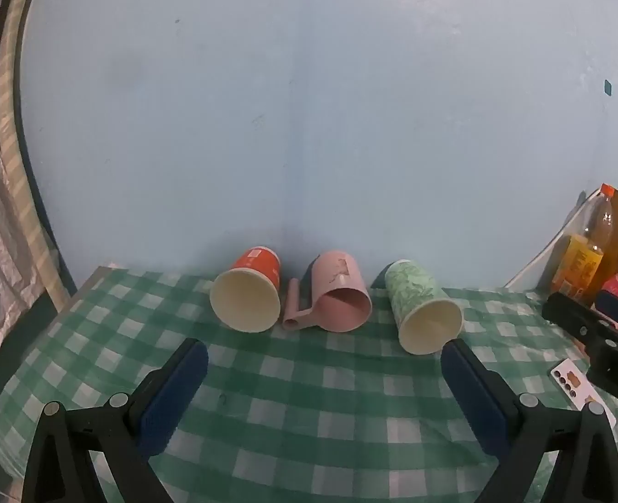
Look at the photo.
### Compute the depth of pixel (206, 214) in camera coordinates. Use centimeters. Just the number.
39.9

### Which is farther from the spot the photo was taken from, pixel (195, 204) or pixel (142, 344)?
pixel (195, 204)

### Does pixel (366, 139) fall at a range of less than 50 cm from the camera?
yes

